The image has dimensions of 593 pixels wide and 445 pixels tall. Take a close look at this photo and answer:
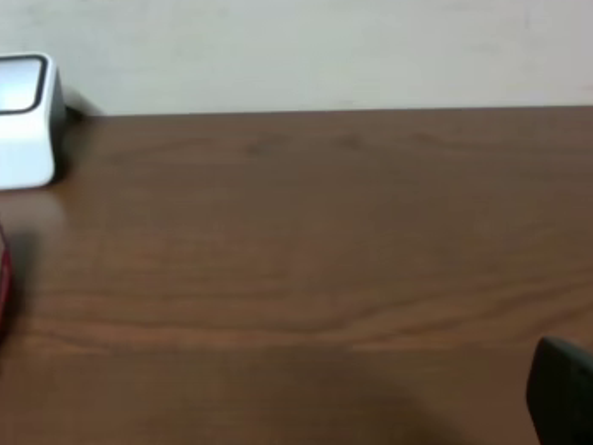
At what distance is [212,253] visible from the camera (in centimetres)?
39.2

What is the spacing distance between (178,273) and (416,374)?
0.541 ft

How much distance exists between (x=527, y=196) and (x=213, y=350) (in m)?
0.291

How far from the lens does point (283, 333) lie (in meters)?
0.331

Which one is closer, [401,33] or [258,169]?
[258,169]

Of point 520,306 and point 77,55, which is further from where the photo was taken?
point 77,55

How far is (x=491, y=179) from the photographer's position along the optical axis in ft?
1.594

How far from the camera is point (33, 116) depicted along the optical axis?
0.438 m

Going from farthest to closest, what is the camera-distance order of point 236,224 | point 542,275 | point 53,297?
1. point 236,224
2. point 542,275
3. point 53,297

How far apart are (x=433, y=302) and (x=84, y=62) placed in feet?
1.398

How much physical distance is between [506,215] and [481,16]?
0.778 ft

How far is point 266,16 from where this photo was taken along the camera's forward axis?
54.6cm

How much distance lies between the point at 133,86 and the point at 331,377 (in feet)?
1.322

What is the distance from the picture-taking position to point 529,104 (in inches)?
24.51

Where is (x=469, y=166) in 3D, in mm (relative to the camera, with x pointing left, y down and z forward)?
(-151, -50, 506)

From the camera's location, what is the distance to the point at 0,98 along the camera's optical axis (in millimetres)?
457

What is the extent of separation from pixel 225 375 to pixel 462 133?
372mm

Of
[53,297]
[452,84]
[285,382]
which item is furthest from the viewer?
[452,84]

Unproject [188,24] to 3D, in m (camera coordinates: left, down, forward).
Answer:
(0.110, -0.200, 0.544)

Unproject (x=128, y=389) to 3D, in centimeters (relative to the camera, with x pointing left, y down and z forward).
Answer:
(9.0, 9.0, 29.3)

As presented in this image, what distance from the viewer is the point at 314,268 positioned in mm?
382

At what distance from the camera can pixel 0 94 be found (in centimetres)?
45.9

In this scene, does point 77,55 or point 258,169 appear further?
point 77,55
